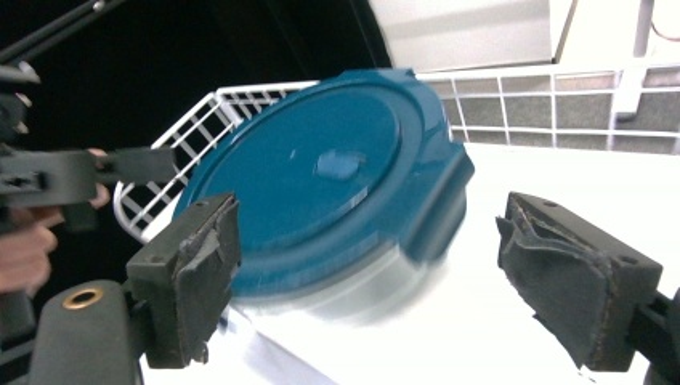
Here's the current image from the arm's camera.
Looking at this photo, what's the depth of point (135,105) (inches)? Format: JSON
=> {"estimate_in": 38.6}
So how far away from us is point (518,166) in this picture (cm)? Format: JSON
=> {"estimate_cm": 44.7}
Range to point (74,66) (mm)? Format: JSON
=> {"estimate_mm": 859}
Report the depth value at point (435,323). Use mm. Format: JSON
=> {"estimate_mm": 354}
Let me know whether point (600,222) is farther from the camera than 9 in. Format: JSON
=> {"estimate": true}
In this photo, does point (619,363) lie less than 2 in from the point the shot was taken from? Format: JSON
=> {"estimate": false}
